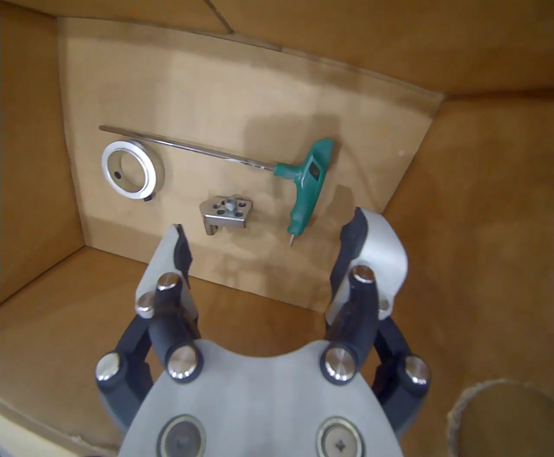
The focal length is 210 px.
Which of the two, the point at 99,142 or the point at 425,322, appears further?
the point at 99,142

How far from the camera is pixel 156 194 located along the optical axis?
0.19 metres

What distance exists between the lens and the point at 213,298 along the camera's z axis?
21.3cm

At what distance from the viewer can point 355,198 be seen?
0.17 meters

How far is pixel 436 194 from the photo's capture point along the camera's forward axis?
0.397ft

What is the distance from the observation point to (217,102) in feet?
0.49

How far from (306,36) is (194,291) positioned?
230 mm

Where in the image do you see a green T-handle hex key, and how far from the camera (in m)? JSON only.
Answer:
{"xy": [309, 184], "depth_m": 0.149}

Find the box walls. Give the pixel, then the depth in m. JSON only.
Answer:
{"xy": [475, 194], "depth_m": 0.093}

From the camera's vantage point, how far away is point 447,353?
0.272ft

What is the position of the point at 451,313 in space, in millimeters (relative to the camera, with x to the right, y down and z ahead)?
(85, 45, 88)

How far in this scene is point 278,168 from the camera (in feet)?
0.50

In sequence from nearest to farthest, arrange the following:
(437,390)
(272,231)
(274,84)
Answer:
1. (437,390)
2. (274,84)
3. (272,231)

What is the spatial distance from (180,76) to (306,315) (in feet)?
0.81

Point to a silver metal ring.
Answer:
[129, 171]

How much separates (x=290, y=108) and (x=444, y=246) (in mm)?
130

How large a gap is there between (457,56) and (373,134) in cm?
7.0

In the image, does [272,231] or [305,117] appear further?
[272,231]

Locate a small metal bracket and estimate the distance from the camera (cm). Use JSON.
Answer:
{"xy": [226, 215], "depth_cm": 16.5}

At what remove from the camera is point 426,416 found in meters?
0.08

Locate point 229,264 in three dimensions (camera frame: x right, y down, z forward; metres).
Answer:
(-0.043, 0.048, 0.218)
